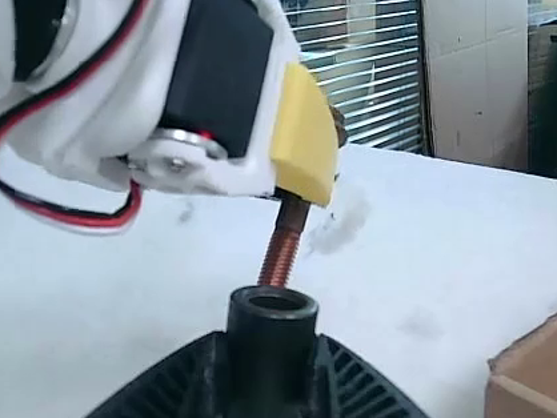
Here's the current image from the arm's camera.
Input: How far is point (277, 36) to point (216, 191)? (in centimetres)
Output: about 3.9 centimetres
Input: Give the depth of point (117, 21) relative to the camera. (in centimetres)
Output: about 11.5 centimetres
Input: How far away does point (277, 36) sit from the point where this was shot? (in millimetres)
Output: about 139 millimetres
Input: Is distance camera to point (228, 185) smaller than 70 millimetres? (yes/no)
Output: no
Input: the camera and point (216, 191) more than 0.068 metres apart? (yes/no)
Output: yes
